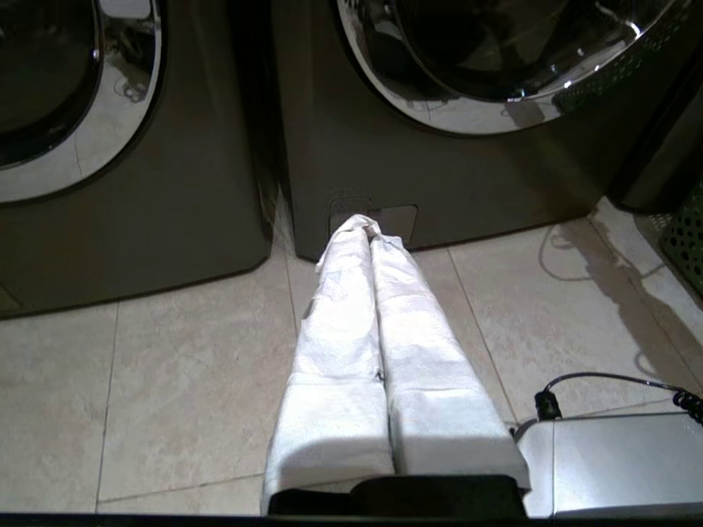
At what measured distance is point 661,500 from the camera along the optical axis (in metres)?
0.520

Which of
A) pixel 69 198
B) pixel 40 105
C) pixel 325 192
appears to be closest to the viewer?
pixel 40 105

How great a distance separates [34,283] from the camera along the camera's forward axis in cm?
83.8

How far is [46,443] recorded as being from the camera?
2.595 feet

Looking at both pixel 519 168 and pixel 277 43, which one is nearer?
pixel 277 43

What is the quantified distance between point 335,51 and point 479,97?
0.241m

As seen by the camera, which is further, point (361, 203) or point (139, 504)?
point (361, 203)

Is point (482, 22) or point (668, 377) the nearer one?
point (482, 22)

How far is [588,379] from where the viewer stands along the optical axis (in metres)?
0.880

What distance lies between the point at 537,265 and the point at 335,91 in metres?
0.602

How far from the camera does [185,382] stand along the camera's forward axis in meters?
0.865

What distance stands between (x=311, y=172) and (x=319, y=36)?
24.1cm

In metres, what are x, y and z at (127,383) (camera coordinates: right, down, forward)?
(-0.418, 0.224, 0.860)

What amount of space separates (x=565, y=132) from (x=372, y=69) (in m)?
0.413

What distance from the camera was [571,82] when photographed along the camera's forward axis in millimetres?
763

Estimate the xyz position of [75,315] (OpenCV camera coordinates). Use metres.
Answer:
(-0.570, 0.107, 0.946)

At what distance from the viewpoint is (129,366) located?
0.881 metres

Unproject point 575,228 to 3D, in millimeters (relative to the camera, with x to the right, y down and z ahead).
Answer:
(504, -80, 1105)

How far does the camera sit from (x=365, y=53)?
25.12 inches

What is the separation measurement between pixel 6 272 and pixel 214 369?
402 mm

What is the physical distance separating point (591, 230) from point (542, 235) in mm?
114

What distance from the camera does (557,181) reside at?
98.0 cm

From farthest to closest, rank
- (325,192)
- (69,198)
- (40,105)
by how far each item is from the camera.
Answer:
1. (325,192)
2. (69,198)
3. (40,105)
